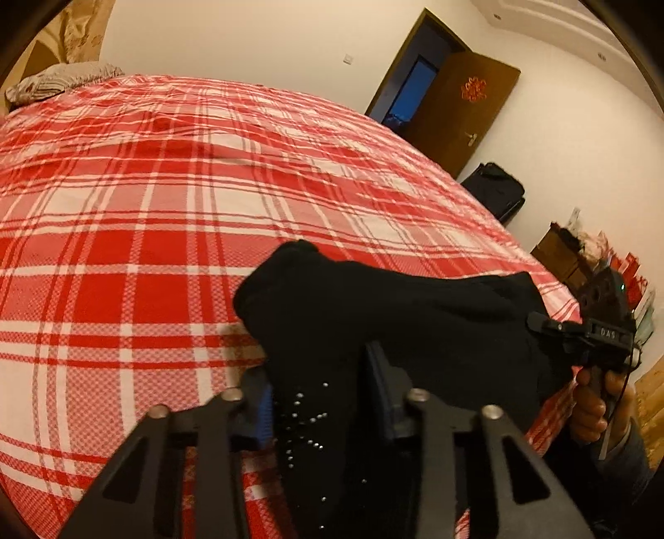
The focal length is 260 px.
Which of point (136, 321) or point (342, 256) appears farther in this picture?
point (342, 256)

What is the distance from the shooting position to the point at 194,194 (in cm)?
19.0

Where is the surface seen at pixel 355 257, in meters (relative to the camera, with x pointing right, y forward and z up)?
(0.028, 0.225, 0.023)

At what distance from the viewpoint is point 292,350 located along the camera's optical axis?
0.107 meters

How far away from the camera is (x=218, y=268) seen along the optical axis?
0.150 meters

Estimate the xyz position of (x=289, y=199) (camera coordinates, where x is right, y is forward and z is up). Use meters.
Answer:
(-0.034, 0.245, 0.084)

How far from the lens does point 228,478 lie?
1.77 inches

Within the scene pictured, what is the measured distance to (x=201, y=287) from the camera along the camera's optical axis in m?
0.135

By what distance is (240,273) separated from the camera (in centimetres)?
15.5

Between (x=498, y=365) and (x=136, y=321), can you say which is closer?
(x=136, y=321)

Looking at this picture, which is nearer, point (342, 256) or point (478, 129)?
point (342, 256)

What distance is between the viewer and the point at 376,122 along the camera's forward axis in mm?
1178

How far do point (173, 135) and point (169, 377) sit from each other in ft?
1.055

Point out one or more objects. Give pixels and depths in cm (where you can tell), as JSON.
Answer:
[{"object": "brown door", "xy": [460, 112], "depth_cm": 200.1}, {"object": "wooden cabinet", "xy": [560, 253]}, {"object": "black folded pants", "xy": [386, 315], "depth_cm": 13.1}, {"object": "black bag", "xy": [494, 191], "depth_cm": 190.0}]

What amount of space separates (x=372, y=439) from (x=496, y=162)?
2.821 meters

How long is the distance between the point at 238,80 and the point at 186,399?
2.245 meters

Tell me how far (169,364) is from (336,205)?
0.784ft

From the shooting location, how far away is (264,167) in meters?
0.270
